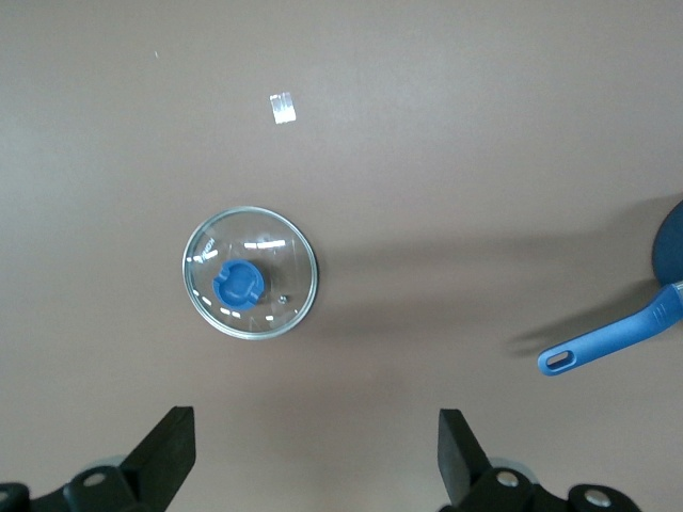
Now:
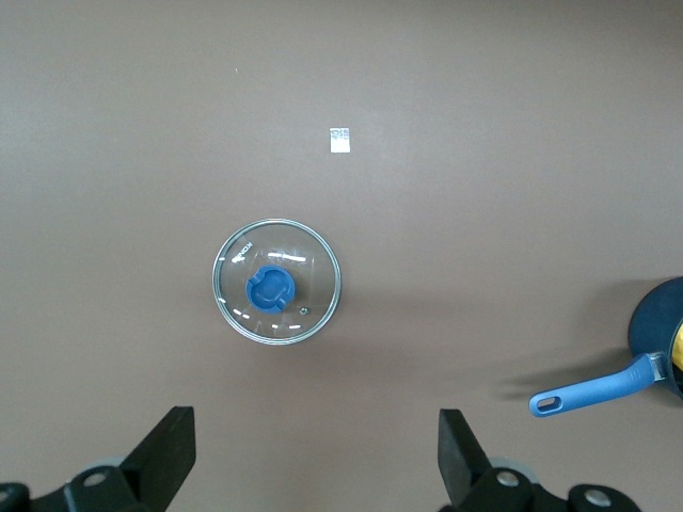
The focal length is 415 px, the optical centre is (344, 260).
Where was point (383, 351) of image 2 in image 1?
[377, 326]
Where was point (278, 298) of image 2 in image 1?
[248, 292]
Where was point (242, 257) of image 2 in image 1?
[208, 255]
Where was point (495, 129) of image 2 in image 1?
[455, 56]
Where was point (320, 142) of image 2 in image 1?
[263, 114]
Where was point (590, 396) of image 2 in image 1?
[607, 344]
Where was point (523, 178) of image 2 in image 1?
[498, 107]
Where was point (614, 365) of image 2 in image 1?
[640, 300]
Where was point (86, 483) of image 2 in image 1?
on the gripper
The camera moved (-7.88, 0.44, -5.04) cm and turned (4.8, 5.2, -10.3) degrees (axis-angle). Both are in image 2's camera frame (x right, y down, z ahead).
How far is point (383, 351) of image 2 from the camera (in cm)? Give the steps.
Same point in image 1: (377, 326)
Lens distortion: small
With the camera's turn undone = (377, 326) rotated by (-4.8, -5.2, 10.3) degrees = (324, 363)
Disparity in x = 324 - 383 = -59 px
Pixels from centre = 324 - 344 = -20 px
Depth = (focal length · move right - pixels from centre · move ahead) / disparity = (415 · (-7.88) - (-20) · (-5.04)) / (-59) = (-3270.2 - 100.8) / (-59) = -3371 / (-59) = 57.1 cm
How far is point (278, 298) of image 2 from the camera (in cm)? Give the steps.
Same point in image 1: (248, 292)
Lens distortion: small
With the camera's turn undone = (248, 292) rotated by (-4.8, -5.2, 10.3) degrees = (199, 307)
Disparity in x = 199 - 278 = -79 px
Pixels from centre = 199 - 344 = -145 px
Depth = (focal length · move right - pixels from centre · move ahead) / disparity = (415 · (-7.88) - (-145) · (-5.04)) / (-79) = (-3270.2 - 730.8) / (-79) = -4001 / (-79) = 50.6 cm
